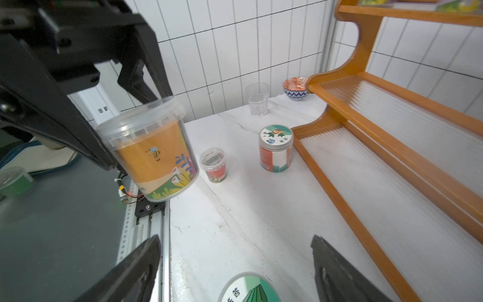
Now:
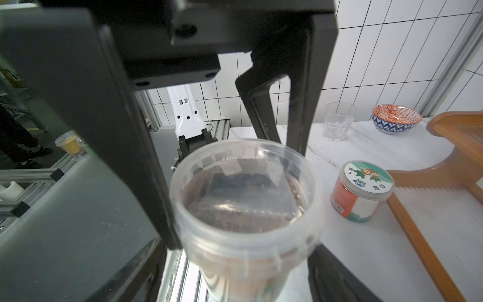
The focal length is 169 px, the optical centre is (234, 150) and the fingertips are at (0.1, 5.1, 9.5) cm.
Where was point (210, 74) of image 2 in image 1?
[94, 78]
